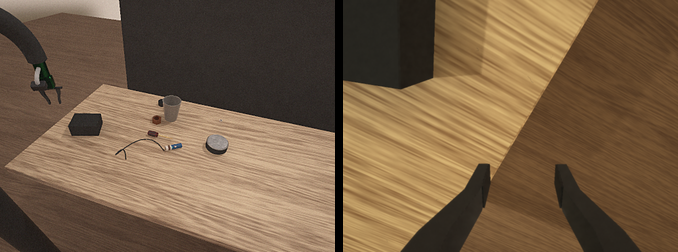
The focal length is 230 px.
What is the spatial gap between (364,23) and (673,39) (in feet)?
3.34

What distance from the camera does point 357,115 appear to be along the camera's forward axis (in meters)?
0.21

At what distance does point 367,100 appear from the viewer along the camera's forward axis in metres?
0.20

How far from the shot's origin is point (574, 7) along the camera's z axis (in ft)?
0.55

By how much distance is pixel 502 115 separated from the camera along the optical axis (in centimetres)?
19.8

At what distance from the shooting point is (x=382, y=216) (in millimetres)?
241

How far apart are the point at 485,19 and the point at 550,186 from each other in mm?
984

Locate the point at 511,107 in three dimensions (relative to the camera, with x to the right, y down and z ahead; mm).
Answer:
(1, -16, 195)

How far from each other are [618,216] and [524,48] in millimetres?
1174

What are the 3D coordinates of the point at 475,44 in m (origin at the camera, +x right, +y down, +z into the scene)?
(-0.026, -0.063, 0.180)

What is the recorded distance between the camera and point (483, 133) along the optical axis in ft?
0.67

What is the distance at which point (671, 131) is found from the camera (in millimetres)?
941

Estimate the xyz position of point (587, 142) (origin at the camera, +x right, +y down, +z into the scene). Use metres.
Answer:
(0.339, 0.070, 0.980)

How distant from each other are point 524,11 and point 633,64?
0.85 m

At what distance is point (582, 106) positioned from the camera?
93.1 centimetres

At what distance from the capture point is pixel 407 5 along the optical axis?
0.441 feet
